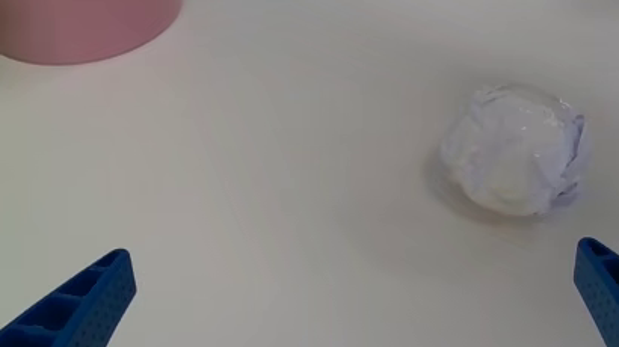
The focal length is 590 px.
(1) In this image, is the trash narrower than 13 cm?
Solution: Yes
